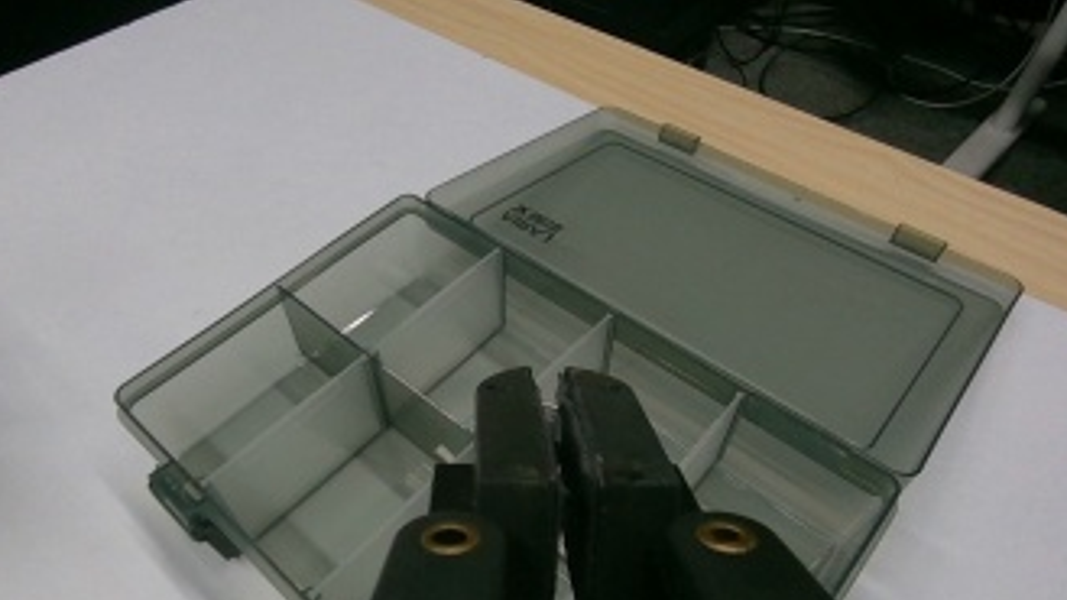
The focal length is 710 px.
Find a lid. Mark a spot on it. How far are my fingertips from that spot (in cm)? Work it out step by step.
Where the fingertips would meet: at (544, 425), depth ≈ 11.2 cm
Lid: at (805, 296), depth ≈ 27.9 cm
Ahead = object depth − fingertip depth = 27.9 − 11.2 = 16.7 cm
Right of the fingertips ≈ 11.7 cm
Down from the fingertips ≈ -4.1 cm
Straight-line distance = √(ahead² + right² + down²) = √(16.7² + 11.7² + (-4.1)²) = 20.8 cm
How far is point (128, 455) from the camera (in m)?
0.253
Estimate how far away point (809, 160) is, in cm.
38.1
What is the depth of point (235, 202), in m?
0.338
